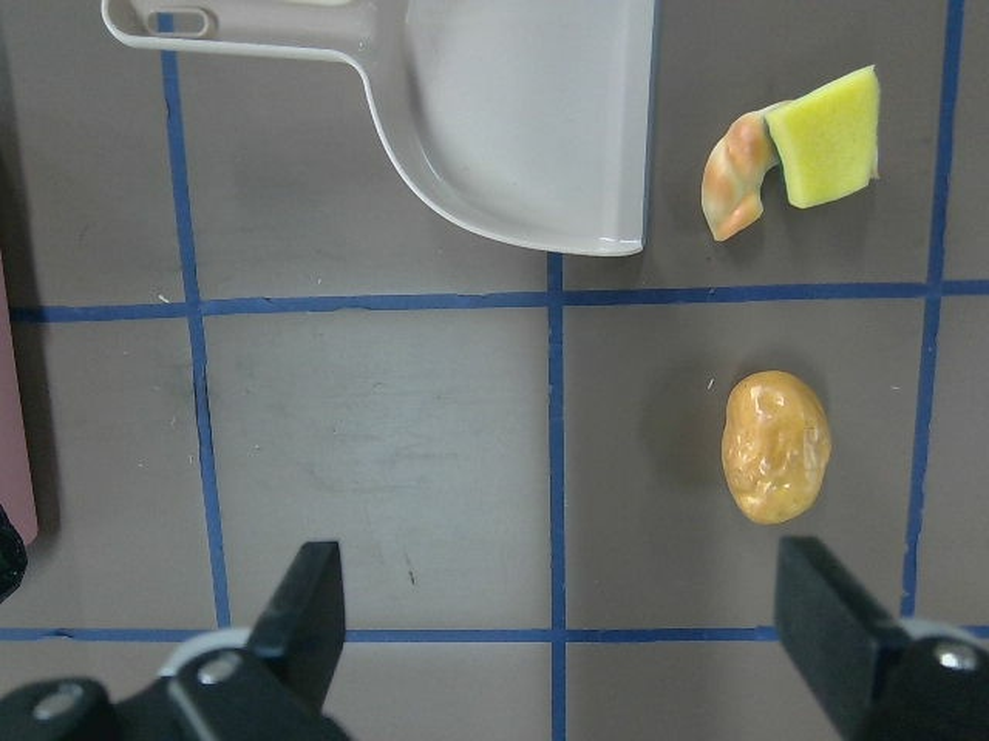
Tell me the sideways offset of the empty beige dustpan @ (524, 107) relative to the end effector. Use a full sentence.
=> Laterally, the empty beige dustpan @ (524, 107) lies away from the gripper tips by 8mm to the left.
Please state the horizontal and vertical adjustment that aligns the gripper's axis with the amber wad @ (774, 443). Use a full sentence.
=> The in-plane displacement from the gripper axis to the amber wad @ (774, 443) amounts to 144mm to the right and 63mm down.
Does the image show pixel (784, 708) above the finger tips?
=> No.
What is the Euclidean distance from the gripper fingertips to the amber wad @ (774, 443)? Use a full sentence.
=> The amber wad @ (774, 443) is located 314mm from the end effector's fingertips.
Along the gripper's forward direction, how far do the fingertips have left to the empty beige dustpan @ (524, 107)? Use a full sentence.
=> In the gripper's forward direction, the gap from the tips to the empty beige dustpan @ (524, 107) measures 323mm.
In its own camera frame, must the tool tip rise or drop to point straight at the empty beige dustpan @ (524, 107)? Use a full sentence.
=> To point right at the empty beige dustpan @ (524, 107), the image-frame shift for the gripper is up.
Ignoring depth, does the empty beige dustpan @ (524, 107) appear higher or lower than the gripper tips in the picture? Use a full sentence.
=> In the picture, the empty beige dustpan @ (524, 107) appears higher than the gripper tips.
